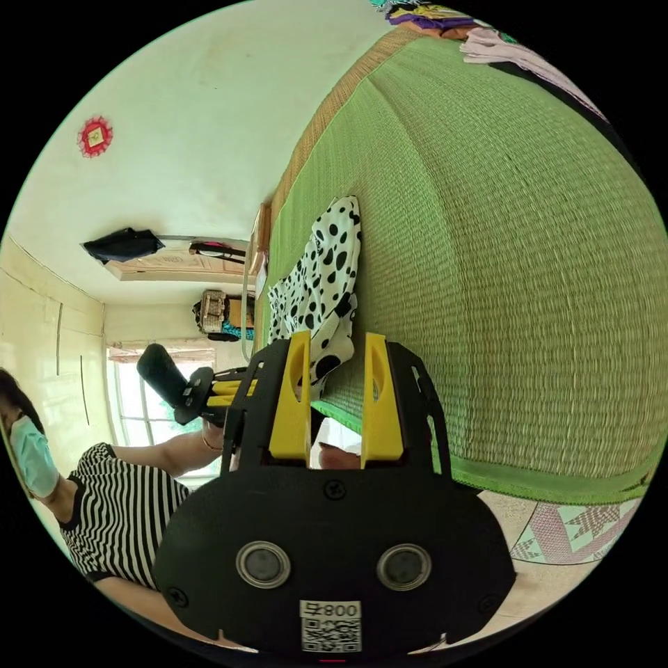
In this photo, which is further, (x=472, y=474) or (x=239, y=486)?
(x=472, y=474)

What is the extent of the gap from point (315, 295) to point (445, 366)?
236mm

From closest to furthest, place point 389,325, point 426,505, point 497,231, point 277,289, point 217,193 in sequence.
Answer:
1. point 426,505
2. point 497,231
3. point 389,325
4. point 277,289
5. point 217,193

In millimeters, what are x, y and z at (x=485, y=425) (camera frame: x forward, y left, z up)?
(101, -100, -58)

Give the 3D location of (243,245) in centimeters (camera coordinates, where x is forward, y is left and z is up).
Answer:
(123.9, 68.0, 68.3)

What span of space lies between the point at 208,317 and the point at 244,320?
132.3cm

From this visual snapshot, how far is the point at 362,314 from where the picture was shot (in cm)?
23.2

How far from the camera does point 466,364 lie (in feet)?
0.394

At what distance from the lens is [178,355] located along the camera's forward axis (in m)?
2.377

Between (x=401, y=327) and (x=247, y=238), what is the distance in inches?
55.99

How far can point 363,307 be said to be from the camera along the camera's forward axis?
0.232 meters

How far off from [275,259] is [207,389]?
0.640 metres

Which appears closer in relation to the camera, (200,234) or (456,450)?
(456,450)

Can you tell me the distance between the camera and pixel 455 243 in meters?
0.126

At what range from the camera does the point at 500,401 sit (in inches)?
3.76

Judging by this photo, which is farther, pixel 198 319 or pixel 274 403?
pixel 198 319

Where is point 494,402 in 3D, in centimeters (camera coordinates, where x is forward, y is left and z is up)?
(9.9, -10.3, -4.1)

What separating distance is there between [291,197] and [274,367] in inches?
27.91

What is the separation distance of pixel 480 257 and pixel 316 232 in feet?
0.861

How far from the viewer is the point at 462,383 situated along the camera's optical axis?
121 mm

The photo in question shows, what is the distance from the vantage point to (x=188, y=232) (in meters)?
0.983

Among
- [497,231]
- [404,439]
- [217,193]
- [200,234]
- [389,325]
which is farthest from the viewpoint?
[200,234]

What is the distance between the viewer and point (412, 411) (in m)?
0.073
